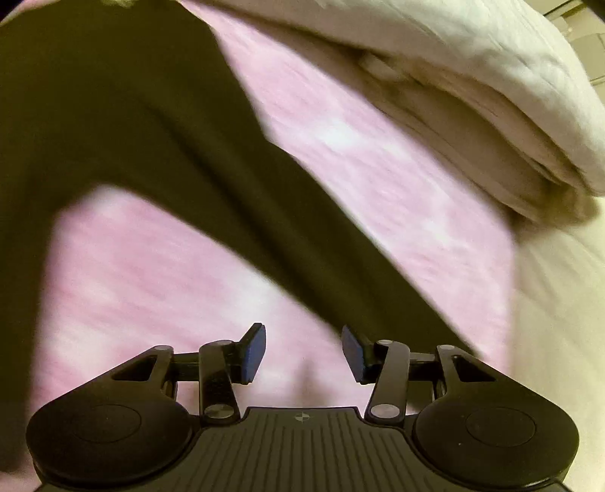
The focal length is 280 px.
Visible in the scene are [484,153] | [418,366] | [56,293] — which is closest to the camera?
[418,366]

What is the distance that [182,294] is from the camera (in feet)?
0.670

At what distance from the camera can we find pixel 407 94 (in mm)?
309

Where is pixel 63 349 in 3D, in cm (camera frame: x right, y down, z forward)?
(-18.2, 7.2, 15.4)

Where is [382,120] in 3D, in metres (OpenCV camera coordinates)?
(0.127, -0.194, 0.337)

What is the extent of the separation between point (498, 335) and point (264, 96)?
501mm

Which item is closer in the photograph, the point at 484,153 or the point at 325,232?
the point at 325,232

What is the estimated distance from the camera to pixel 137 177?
204mm

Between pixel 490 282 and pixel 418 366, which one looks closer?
pixel 418 366

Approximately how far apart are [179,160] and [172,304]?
0.414ft

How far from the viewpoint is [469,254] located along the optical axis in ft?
1.162

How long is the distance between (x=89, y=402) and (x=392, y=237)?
305 mm

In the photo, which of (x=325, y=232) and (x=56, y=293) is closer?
(x=56, y=293)

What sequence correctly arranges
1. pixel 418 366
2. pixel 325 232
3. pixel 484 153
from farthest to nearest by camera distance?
pixel 484 153, pixel 325 232, pixel 418 366

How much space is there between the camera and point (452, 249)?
33.9 centimetres

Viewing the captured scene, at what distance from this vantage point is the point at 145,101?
21.3 centimetres

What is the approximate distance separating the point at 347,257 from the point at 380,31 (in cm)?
27.5

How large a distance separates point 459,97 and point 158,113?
361 millimetres

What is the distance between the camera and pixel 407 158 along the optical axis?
33.9cm

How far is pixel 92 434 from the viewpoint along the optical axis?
4.0cm

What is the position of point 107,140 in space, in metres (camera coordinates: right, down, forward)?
(-0.171, -0.109, 0.196)

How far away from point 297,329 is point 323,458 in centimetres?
19.1

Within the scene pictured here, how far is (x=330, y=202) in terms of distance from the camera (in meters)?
0.266
